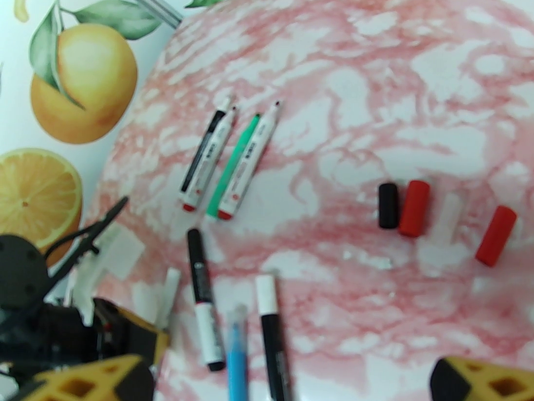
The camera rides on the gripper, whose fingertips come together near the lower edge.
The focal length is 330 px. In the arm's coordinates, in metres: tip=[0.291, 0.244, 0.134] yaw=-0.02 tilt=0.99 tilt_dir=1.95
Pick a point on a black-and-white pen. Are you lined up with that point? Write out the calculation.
Black-and-white pen: at (204, 302)
Spot straight below the gripper: (399, 364)
Gap right in the picture ~ -0.168 m
Gap up in the picture ~ 0.058 m
Picture right, in the arm's axes = (cos(yaw), sin(yaw)) = (cos(-0.02), sin(-0.02)) = (1.000, -0.020)
Picture up, in the arm's axes = (-sin(yaw), cos(yaw)) = (0.020, 1.000)
Move = gap right * picture right + gap up * picture up = -0.168 * (1.000, -0.020) + 0.058 * (0.020, 1.000) = (-0.167, 0.061) m
New position = tip + move = (0.291, 0.244) + (-0.167, 0.061) = (0.124, 0.305) m
Length of the move = sqrt((-0.167)**2 + 0.061**2) = 0.178 m
Lined up (within 0.02 m)? 0.178 >= 0.02, so no
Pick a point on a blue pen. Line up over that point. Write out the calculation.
Blue pen: at (238, 380)
Spot straight below the gripper: (399, 364)
Gap right in the picture ~ -0.130 m
Gap up in the picture ~ -0.012 m
Picture right, in the arm's axes = (cos(yaw), sin(yaw)) = (cos(-0.02), sin(-0.02)) = (1.000, -0.020)
Picture up, in the arm's axes = (-sin(yaw), cos(yaw)) = (0.020, 1.000)
Move = gap right * picture right + gap up * picture up = -0.130 * (1.000, -0.020) + (-0.012) * (0.020, 1.000) = (-0.130, -0.009) m
New position = tip + move = (0.291, 0.244) + (-0.130, -0.009) = (0.161, 0.235) m
Length of the move = sqrt((-0.130)**2 + (-0.009)**2) = 0.130 m
Lined up before the move (within 0.02 m)? 0.130 >= 0.02, so no
